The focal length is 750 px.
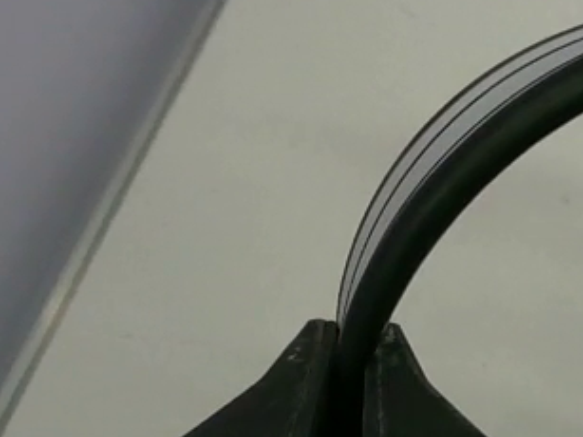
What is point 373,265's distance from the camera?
4.86 inches

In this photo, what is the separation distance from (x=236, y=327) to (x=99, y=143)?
0.607ft

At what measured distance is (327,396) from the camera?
0.385 feet

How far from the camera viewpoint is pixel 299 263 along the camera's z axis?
51.5cm

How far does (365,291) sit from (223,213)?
1.392 feet

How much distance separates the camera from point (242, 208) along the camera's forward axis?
21.36 inches

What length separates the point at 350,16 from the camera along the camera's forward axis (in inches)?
23.79

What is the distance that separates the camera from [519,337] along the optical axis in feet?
1.526

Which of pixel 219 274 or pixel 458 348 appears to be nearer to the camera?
pixel 458 348

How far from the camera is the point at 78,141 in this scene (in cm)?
56.6

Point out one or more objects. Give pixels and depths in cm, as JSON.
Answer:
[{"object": "headband", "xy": [528, 73], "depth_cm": 12.2}]

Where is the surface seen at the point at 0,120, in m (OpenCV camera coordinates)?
(-0.181, -0.061, 0.493)

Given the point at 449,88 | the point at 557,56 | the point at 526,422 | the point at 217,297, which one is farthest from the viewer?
the point at 449,88

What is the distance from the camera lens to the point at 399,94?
56.4 centimetres

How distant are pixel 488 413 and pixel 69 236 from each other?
12.80 inches

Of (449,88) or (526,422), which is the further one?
(449,88)

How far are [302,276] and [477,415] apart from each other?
0.489ft

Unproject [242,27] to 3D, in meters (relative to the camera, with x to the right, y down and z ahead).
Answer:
(-0.038, -0.154, 0.617)
